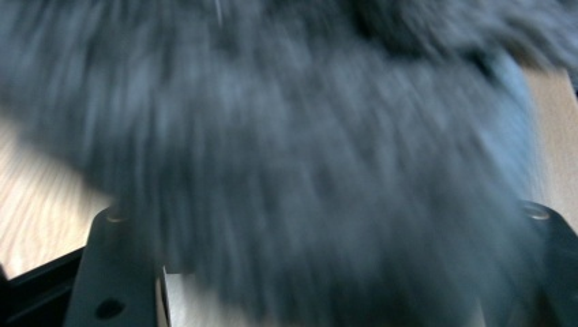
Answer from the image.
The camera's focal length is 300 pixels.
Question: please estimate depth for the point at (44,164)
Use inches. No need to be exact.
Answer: ~7 in

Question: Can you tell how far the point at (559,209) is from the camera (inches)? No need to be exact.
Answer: ~5 in

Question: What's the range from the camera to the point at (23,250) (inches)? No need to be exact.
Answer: ~6 in

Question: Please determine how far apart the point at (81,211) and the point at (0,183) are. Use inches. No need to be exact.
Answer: ~2 in

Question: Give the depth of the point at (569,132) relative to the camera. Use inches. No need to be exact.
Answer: ~6 in

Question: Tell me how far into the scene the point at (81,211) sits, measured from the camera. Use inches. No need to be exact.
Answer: ~6 in

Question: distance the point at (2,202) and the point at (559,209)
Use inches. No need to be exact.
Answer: ~11 in

